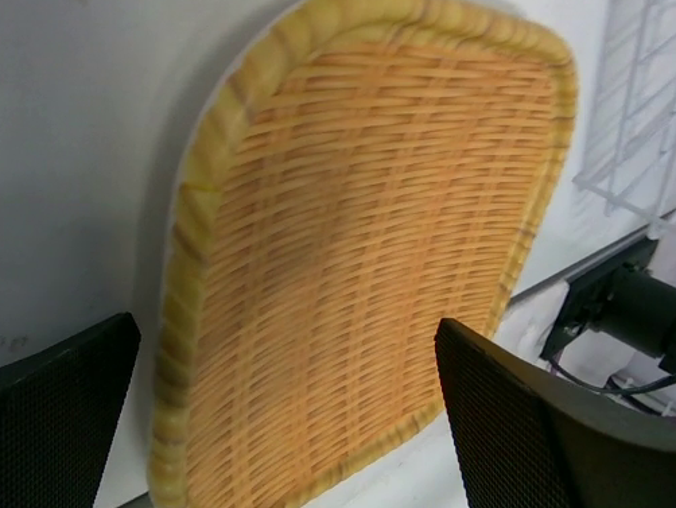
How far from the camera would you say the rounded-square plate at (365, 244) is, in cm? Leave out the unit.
19.1

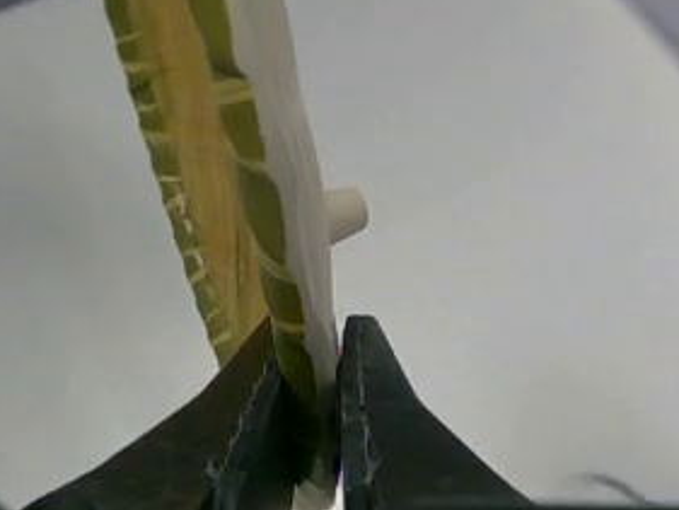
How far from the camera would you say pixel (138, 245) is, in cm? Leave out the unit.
64.4

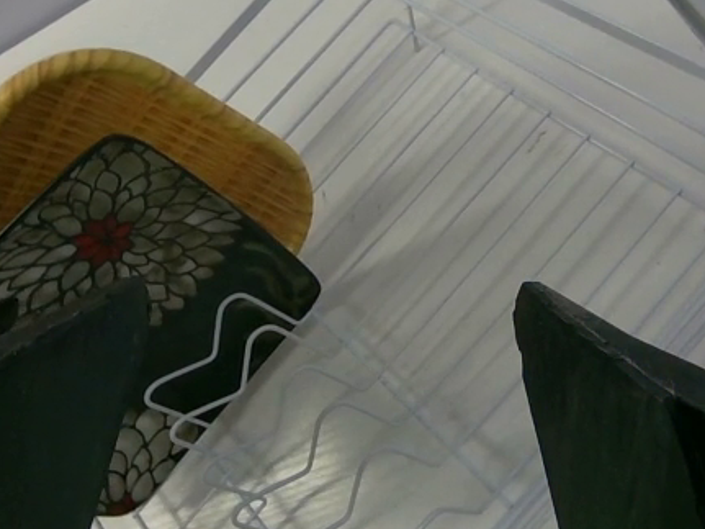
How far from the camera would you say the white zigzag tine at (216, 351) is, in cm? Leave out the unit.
36.5

